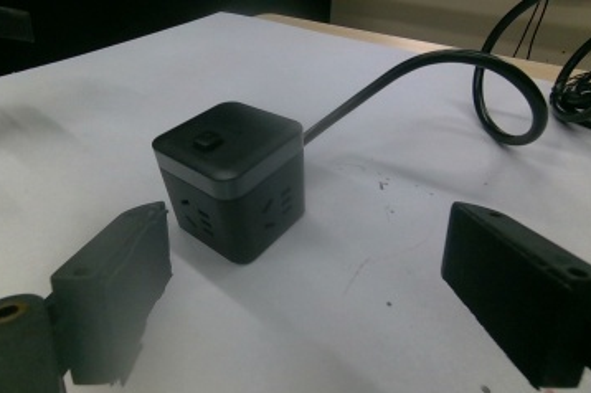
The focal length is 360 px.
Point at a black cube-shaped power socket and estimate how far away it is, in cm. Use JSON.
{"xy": [228, 156], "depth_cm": 16.3}
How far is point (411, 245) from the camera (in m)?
0.189
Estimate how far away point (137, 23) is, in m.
0.836
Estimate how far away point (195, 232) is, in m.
0.197
